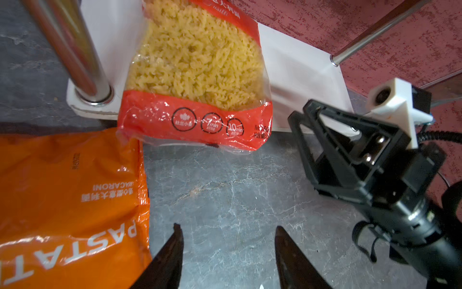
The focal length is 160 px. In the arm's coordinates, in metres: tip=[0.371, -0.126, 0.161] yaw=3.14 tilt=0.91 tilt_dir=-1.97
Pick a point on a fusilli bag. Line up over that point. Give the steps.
Fusilli bag: at (196, 93)
Spot straight below the gripper: (179, 220)
Gap right in the image: about -0.015 m (measured in the arm's xy plane; from this camera angle, the point appears right of the landing spot)
Gap up in the image: about 0.111 m
Image right, in the arm's axes = (cos(yaw), sin(yaw)) = (cos(3.14), sin(3.14)) = (-1.000, 0.002)
Image up, in the arm's axes = (-sin(yaw), cos(yaw)) = (-0.002, -1.000)
Move = gap right * image right + gap up * image up = -0.015 * (-1.000, 0.002) + 0.111 * (-0.002, -1.000) = (0.015, -0.111) m
New position = tip + move = (0.371, -0.126) + (0.015, -0.111) = (0.386, -0.237) m
Length of the move = sqrt(0.015^2 + (-0.111)^2) = 0.112 m
Lined up to begin with (within 0.02 m)? 0.112 >= 0.02, so no
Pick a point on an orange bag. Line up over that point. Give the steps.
Orange bag: at (74, 200)
Spot straight below the gripper: (179, 220)
Gap right in the image: about -0.100 m
Gap up in the image: about 0.022 m
Image right, in the arm's axes = (cos(yaw), sin(yaw)) = (cos(3.14), sin(3.14)) = (-1.000, 0.002)
Image up, in the arm's axes = (-sin(yaw), cos(yaw)) = (-0.002, -1.000)
Move = gap right * image right + gap up * image up = -0.100 * (-1.000, 0.002) + 0.022 * (-0.002, -1.000) = (0.100, -0.022) m
New position = tip + move = (0.371, -0.126) + (0.100, -0.022) = (0.471, -0.148) m
Length of the move = sqrt(0.100^2 + (-0.022)^2) = 0.102 m
Lined up to begin with (within 0.02 m)? 0.102 >= 0.02, so no
